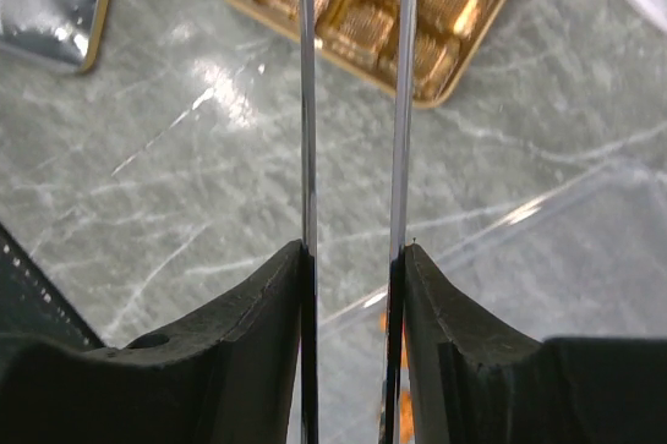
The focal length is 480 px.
The square golden tin at 441,67 — how far ahead of the fingertips along the approach axis? Give it in cm. Return JSON.
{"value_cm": 18.6}

State the lateral offset of the square golden tin at 441,67 with respect to the gripper tips. Give it in cm. Return JSON. Count right as positive.
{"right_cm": 5.1}

